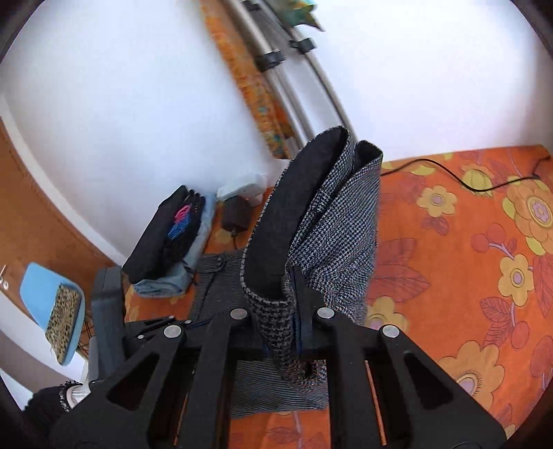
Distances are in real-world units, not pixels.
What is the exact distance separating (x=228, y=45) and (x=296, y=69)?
0.363ft

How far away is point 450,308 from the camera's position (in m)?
0.173

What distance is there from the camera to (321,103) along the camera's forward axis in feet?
0.993

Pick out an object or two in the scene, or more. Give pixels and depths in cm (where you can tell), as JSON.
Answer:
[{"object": "orange flowered sheet", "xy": [467, 242]}, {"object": "pants", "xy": [332, 225], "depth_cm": 13.6}, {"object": "black cable", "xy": [449, 173]}]

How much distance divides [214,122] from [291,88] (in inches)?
7.00

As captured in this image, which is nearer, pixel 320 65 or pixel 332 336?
pixel 332 336

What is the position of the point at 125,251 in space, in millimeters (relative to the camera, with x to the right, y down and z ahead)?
(-1099, 228, 1243)

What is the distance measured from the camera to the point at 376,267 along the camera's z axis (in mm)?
263

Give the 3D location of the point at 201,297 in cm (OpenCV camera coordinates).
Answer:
(-13.1, 13.2, 33.2)

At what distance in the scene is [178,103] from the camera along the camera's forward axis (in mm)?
345

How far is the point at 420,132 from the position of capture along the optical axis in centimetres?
28.7

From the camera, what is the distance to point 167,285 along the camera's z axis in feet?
1.270

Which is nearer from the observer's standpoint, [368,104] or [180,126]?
[368,104]

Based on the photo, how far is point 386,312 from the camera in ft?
0.706

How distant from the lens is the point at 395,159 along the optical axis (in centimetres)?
34.4

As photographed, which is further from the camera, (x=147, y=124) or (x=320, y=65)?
(x=147, y=124)

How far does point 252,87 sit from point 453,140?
1.184 ft

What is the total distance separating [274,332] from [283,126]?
31.1 cm
